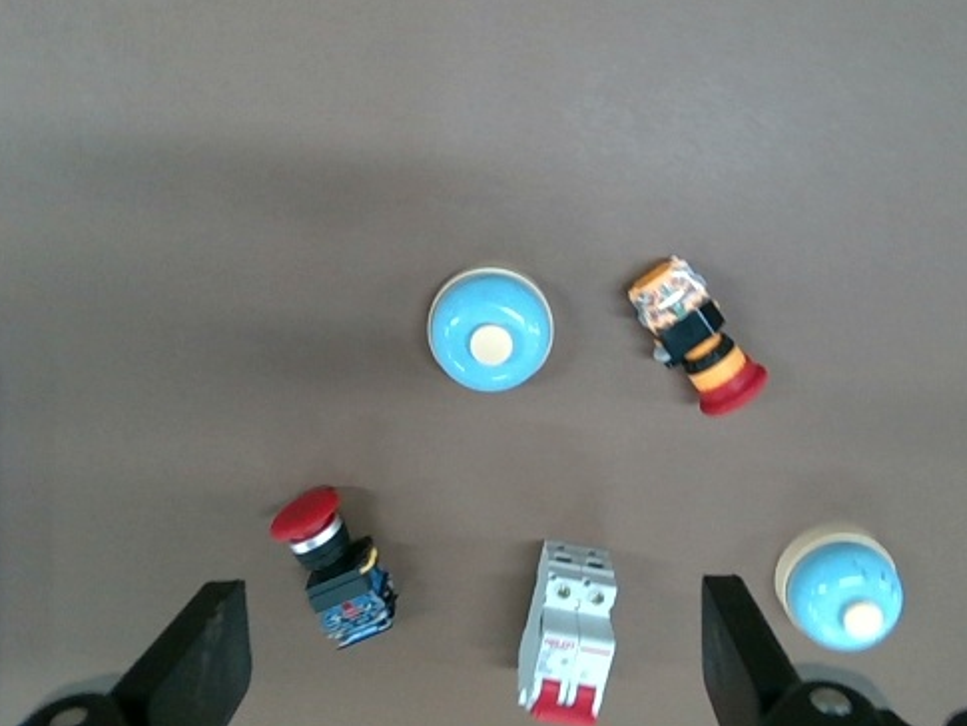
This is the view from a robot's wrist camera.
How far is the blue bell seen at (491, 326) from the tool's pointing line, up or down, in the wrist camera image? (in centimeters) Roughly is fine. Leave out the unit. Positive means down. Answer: -3
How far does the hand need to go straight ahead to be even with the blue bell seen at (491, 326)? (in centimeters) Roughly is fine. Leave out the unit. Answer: 20
